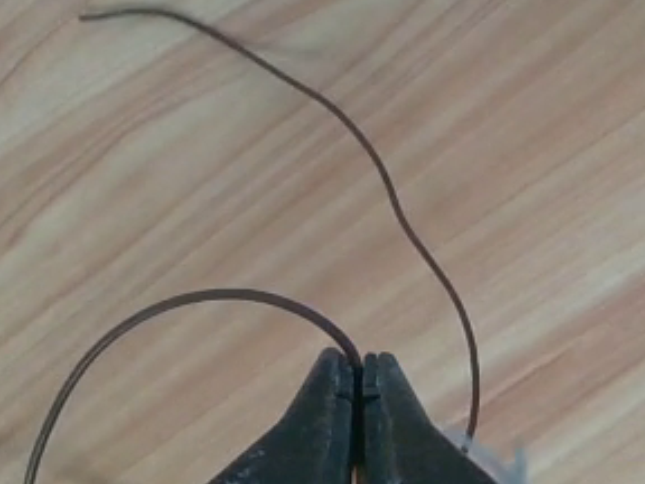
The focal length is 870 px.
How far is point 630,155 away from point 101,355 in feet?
0.525

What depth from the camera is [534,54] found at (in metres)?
0.240

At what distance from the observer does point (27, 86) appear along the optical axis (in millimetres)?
264

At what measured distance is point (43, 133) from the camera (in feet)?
0.861

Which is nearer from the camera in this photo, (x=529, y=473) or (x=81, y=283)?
(x=529, y=473)

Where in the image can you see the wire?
(193, 299)

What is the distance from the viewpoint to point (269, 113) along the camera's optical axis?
252 mm

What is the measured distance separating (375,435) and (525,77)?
16.0 cm

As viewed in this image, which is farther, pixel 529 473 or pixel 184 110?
pixel 184 110

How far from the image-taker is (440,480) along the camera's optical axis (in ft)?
0.291

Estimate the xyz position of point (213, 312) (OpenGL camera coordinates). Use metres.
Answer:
(-0.031, -0.020, -0.251)

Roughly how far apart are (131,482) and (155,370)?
33 millimetres

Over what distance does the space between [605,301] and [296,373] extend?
0.288ft

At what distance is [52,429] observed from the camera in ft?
0.846

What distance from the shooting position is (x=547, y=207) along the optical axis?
23.7cm

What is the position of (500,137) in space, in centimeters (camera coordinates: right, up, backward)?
(5.0, 2.9, -24.0)

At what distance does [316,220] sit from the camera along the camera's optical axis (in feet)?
0.813
